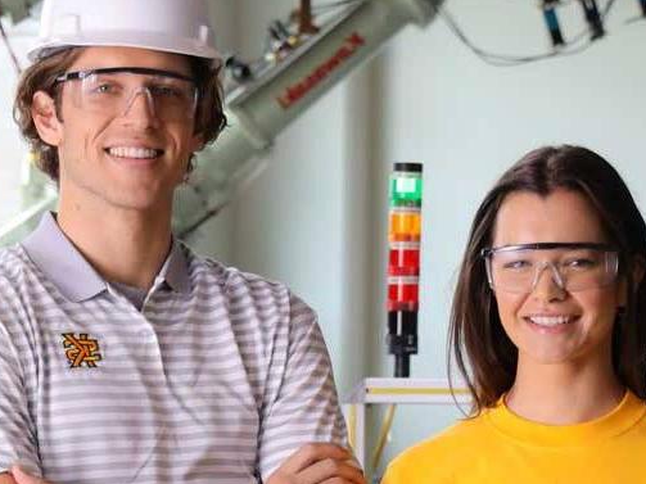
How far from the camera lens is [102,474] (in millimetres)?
1813

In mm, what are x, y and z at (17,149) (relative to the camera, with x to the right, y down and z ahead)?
(-1213, -367, 6631)

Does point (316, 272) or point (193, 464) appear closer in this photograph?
point (193, 464)

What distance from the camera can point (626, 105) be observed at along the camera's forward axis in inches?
292

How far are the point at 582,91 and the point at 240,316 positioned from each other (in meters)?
5.74

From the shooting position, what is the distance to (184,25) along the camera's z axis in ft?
6.55

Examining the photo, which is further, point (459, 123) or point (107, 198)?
point (459, 123)

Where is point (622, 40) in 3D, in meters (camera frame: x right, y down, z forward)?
(1.33, -0.90, 7.45)

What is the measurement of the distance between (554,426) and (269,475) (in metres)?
0.33

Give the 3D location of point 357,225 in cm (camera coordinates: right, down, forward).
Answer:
(16, -8, 790)

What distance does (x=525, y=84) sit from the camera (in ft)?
25.1

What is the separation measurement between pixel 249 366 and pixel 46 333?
0.25m

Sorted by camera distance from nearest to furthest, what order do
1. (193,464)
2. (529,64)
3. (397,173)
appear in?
(193,464)
(397,173)
(529,64)

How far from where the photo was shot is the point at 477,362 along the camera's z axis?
2006mm

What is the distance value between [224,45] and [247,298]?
20.6 ft

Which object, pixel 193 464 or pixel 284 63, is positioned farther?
pixel 284 63

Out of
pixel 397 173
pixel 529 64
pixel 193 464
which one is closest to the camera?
pixel 193 464

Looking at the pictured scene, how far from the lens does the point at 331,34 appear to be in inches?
197

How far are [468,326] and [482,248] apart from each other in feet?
0.34

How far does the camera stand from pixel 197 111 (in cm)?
200

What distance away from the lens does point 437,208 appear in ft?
25.6

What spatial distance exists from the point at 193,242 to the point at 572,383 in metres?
3.99

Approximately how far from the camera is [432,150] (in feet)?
25.8
